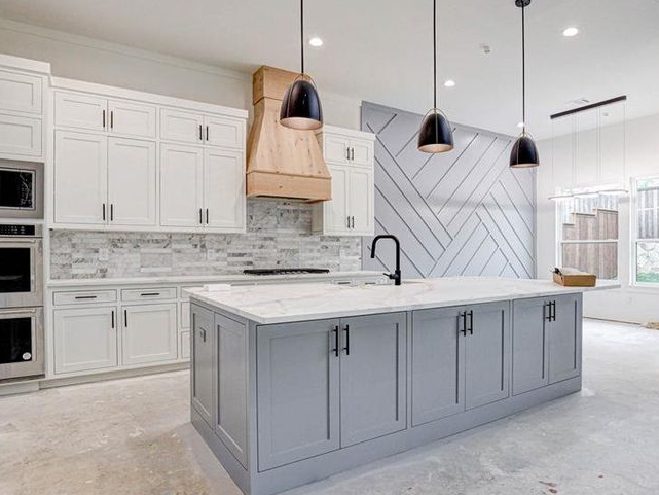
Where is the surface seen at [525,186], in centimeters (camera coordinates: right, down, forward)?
(353, -109, 785)

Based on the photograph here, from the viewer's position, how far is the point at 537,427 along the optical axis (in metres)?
2.85

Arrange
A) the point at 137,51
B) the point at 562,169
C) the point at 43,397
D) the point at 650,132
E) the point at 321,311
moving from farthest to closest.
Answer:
the point at 562,169
the point at 650,132
the point at 137,51
the point at 43,397
the point at 321,311

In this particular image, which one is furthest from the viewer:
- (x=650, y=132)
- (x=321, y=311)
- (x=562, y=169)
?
(x=562, y=169)

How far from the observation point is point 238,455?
2.32m

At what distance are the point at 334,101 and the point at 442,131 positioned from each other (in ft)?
9.19

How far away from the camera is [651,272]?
20.7ft

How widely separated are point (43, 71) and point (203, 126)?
1302mm

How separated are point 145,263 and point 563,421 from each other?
153 inches

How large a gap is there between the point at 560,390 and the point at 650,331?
3.59m

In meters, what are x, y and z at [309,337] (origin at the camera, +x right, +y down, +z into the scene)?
(-0.08, 0.43, 2.27)

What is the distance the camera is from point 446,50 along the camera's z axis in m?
4.32

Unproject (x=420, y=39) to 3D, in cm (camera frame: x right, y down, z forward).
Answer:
(86, -193, 411)

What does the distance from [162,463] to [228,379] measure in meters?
0.64

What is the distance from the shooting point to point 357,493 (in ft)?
7.18

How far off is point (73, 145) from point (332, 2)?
8.15 ft

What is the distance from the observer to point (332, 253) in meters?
5.75

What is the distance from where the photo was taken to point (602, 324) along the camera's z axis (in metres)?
6.51

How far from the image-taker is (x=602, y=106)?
19.4ft

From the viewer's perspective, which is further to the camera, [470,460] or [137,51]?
[137,51]

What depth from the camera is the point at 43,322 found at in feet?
12.9

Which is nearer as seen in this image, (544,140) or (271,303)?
(271,303)

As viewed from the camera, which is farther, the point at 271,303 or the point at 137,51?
the point at 137,51
